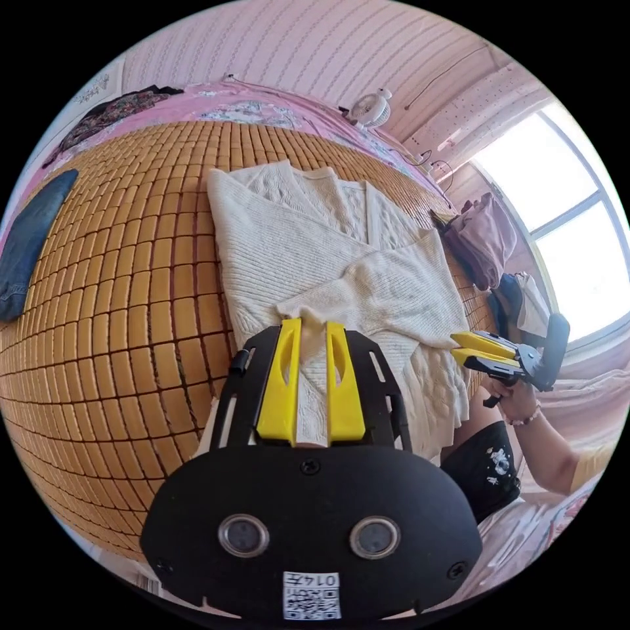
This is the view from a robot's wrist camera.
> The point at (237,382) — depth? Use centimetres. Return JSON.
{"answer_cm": 7.6}
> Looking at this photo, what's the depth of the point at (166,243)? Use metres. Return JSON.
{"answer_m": 0.161}
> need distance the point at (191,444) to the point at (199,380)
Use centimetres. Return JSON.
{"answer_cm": 6.3}
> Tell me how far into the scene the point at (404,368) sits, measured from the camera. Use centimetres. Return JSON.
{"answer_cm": 24.2}
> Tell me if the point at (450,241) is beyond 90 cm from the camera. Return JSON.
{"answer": false}
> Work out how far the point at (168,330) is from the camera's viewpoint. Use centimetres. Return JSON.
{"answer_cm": 14.1}
